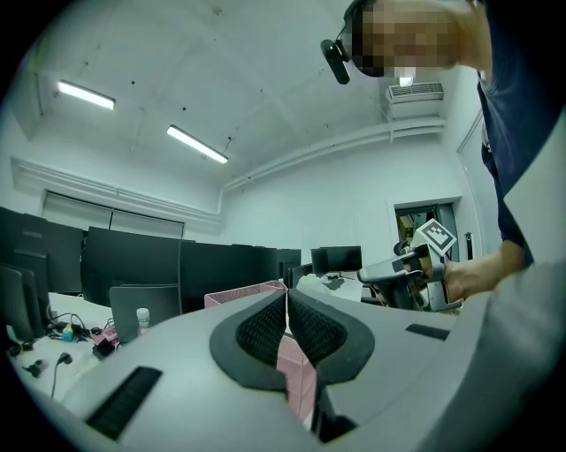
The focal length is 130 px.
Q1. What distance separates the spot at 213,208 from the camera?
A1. approximately 3.28 metres

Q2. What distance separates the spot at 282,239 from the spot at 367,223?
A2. approximately 1.48 metres

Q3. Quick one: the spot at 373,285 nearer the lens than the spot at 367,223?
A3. yep

